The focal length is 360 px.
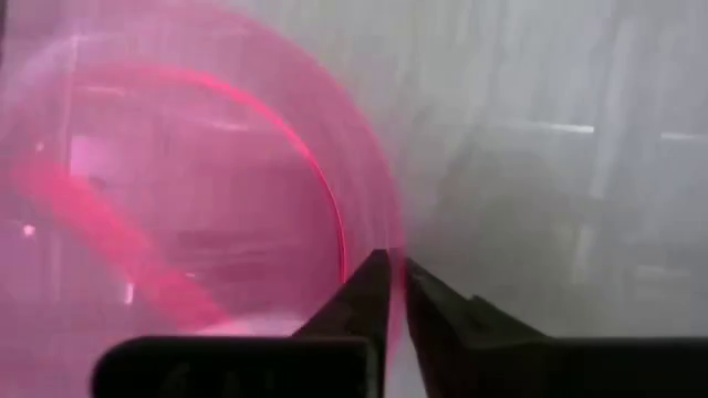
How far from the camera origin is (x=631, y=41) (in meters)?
0.10

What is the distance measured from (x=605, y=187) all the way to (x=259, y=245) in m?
0.11

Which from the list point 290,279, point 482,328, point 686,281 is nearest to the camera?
point 482,328

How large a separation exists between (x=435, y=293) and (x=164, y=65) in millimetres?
127

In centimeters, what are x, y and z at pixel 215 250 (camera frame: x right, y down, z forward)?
(-5.0, 1.8, 12.8)

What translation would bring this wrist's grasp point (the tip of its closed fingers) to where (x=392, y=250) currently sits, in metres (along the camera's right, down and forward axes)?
(0.002, -0.002, 0.013)

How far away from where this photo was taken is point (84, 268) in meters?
0.13

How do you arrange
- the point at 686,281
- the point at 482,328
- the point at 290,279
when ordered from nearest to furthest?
1. the point at 482,328
2. the point at 686,281
3. the point at 290,279

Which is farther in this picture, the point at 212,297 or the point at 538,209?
the point at 212,297

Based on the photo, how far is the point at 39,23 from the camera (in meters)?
0.14

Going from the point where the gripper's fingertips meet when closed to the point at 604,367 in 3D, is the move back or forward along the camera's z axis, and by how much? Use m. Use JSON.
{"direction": "back", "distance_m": 0.074}

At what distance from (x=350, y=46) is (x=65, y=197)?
0.395 feet

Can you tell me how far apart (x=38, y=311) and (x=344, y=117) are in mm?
138

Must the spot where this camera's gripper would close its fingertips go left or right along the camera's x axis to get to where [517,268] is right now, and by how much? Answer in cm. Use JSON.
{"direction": "right", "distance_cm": 3.9}

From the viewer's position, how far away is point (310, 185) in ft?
0.41

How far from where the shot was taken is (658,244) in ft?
0.31

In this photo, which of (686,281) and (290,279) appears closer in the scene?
(686,281)

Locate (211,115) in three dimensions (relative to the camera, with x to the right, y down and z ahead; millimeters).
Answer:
(-52, -31, 129)

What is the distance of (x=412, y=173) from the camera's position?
0.12m

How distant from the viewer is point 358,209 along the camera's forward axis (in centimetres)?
12.3

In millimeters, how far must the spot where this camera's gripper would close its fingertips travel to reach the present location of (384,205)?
21

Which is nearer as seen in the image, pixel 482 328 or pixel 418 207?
pixel 482 328

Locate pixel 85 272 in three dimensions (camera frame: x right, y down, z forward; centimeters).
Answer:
(-10.2, 2.7, 13.4)

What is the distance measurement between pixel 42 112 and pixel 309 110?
104mm

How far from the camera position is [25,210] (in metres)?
0.14

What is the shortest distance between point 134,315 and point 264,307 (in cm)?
5.1

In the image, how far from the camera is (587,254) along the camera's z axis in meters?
0.10
